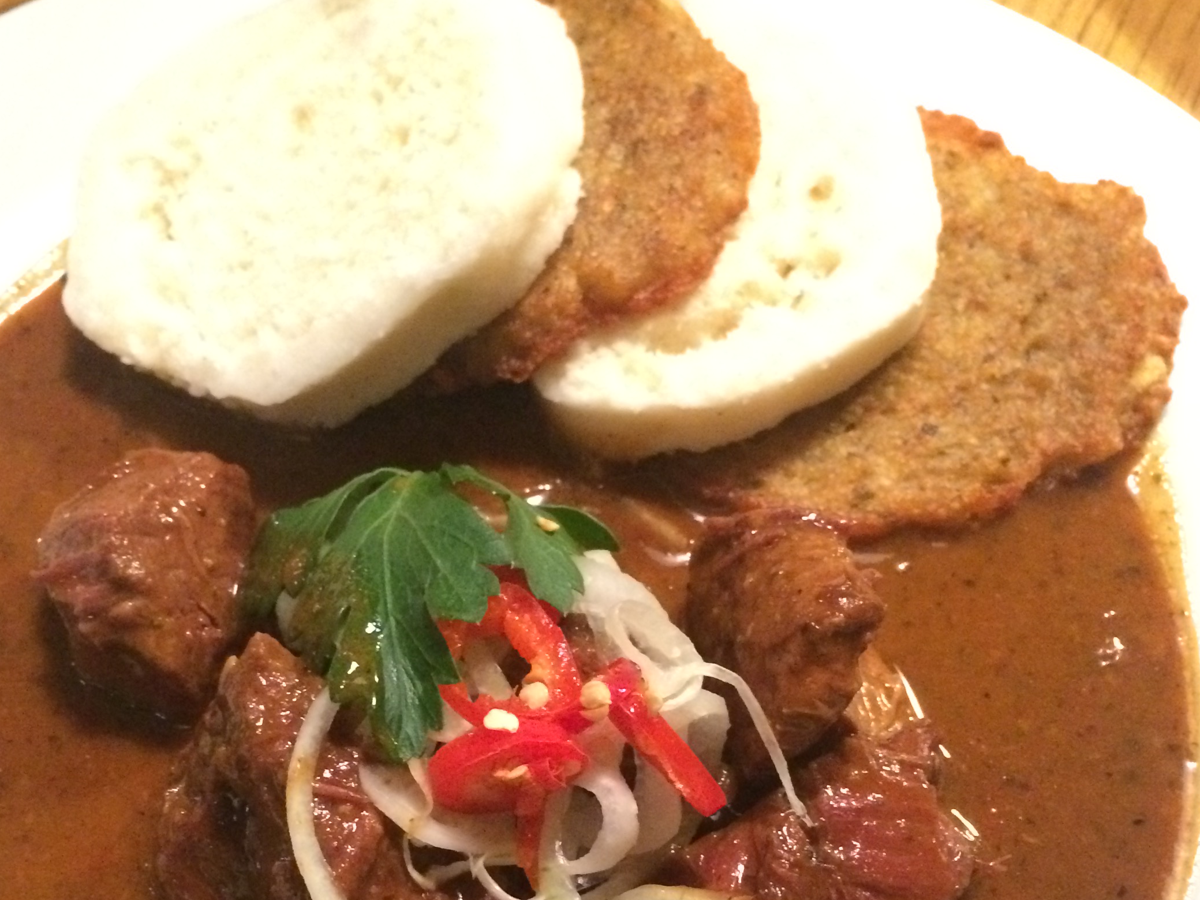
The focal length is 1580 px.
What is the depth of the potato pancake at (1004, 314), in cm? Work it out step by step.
Endpoints: (1092, 184), (868, 538)
True size ≈ 6.6 cm
Apparent size = √((1092 − 868)² + (538 − 184)²) = 419 px
Depth = focal length × true size / apparent size = 1580 × 6.6 / 419 = 24.9 cm
